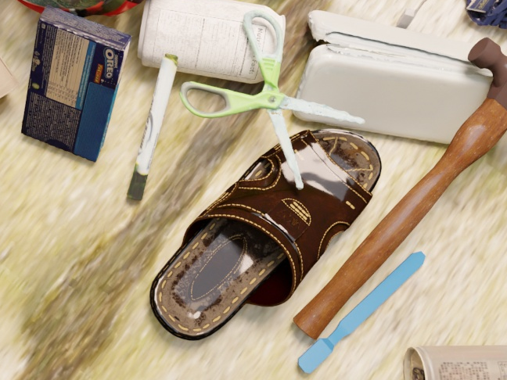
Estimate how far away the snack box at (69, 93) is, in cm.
66.6
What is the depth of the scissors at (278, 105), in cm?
66.0
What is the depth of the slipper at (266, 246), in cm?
67.2
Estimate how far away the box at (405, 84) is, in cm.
72.5
